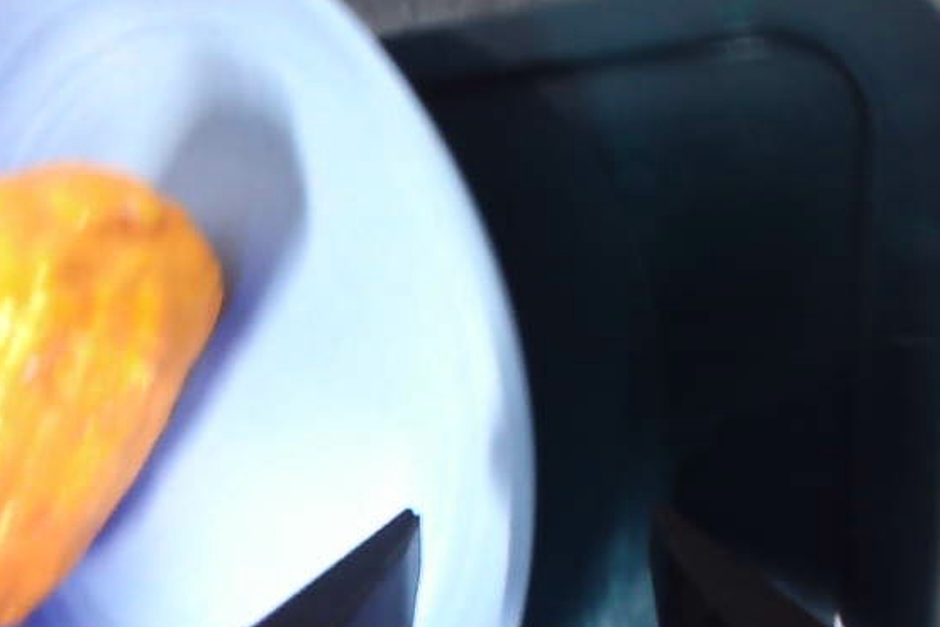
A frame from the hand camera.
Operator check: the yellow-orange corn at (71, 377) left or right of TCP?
Looks like left.
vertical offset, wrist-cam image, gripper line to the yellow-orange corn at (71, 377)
1.7 cm up relative to the gripper axis.
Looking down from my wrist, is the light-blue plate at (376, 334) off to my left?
Yes
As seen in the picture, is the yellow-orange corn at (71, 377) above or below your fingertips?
In the picture, the yellow-orange corn at (71, 377) is above the fingertips.
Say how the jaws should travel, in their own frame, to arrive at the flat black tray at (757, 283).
3.4 cm right, 3.8 cm up and 1.2 cm forward to get there.
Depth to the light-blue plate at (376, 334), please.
About 15.2 cm.
